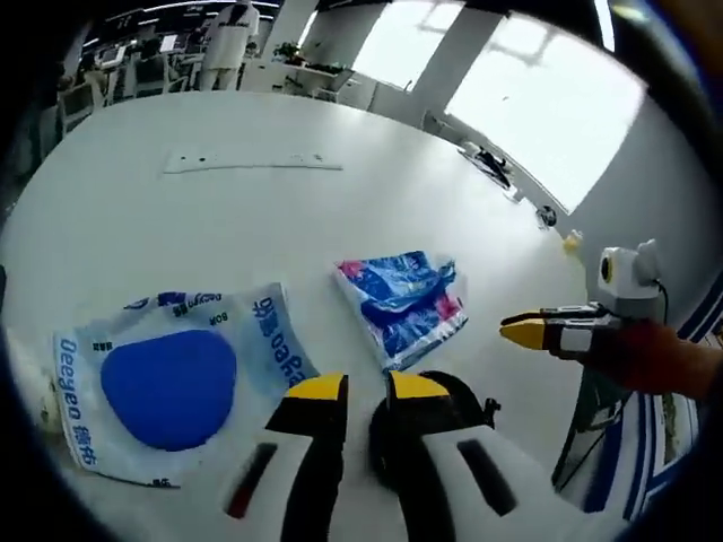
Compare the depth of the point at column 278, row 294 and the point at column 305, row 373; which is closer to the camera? the point at column 305, row 373
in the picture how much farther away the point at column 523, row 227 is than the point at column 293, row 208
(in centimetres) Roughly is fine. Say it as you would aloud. forty-three centimetres
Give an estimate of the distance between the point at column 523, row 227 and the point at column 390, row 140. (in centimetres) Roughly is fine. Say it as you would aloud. fifty-four centimetres
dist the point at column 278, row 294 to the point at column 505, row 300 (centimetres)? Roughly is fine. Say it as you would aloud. thirty-two centimetres
